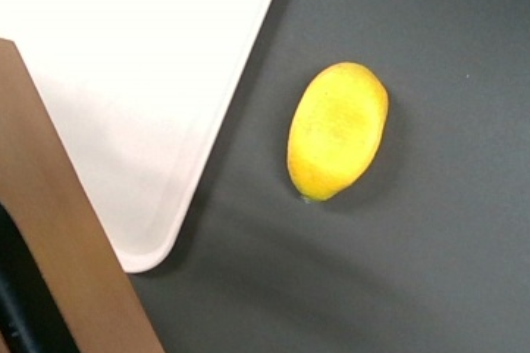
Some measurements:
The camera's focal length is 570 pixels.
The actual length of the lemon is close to 9 cm.
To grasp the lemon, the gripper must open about 5 cm.
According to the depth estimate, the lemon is 33 cm from the camera.
